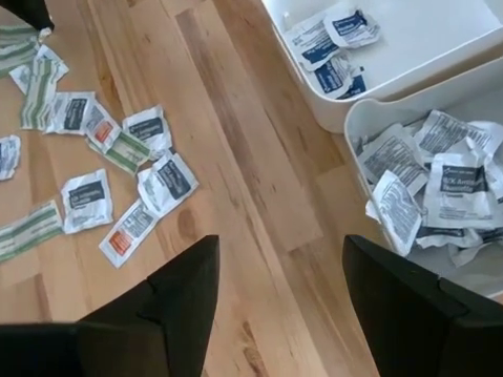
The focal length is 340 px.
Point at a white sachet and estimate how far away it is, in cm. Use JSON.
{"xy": [167, 182], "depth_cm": 32.1}
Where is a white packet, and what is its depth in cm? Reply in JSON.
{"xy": [85, 190], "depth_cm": 33.8}
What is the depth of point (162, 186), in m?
0.322
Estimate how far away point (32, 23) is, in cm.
38.3
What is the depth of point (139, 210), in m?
0.322
